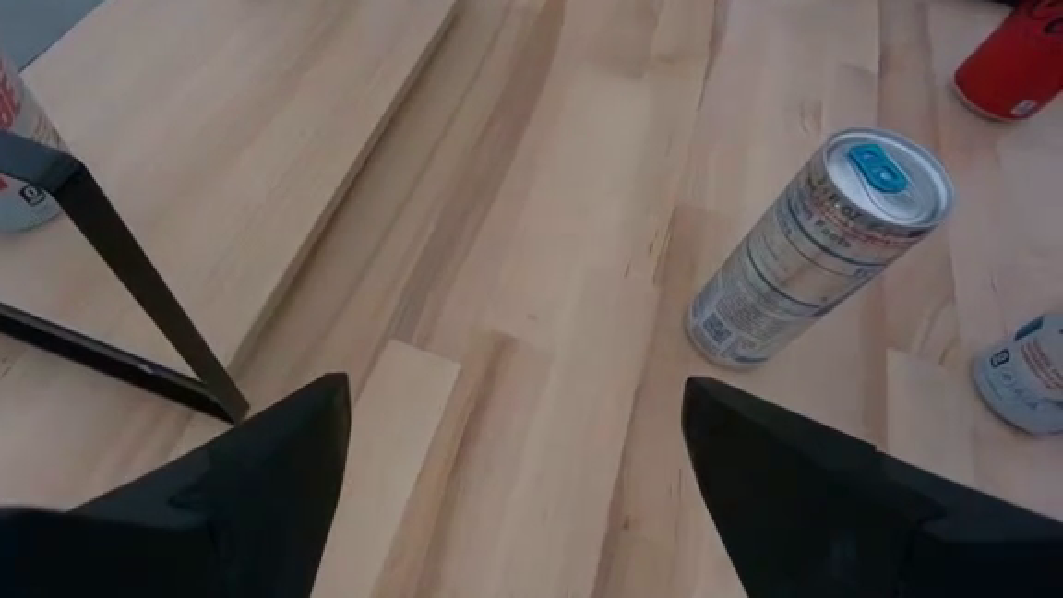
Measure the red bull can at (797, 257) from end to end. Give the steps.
Actual span ≈ 14.0 cm
Endpoints: (698, 346), (920, 148)
Apparent span = √((920 − 698)² + (346 − 148)²) = 297 px
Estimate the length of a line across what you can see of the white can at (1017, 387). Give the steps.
Actual span ≈ 5.4 cm
Endpoints: (1017, 331), (1017, 427)
Apparent span = 427 − 331 = 96 px
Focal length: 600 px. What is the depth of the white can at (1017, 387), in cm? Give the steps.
Depth = focal length × actual span ÷ apparent span = 600 × 5.4 ÷ 96 = 33.8 cm
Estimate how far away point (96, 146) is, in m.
0.31
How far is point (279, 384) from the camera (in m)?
0.31
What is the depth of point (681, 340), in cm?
34.6
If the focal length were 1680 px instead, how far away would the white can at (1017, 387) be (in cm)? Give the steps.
Depth = focal length × actual span ÷ apparent span = 1680 × 5.4 ÷ 96 = 94.5 cm
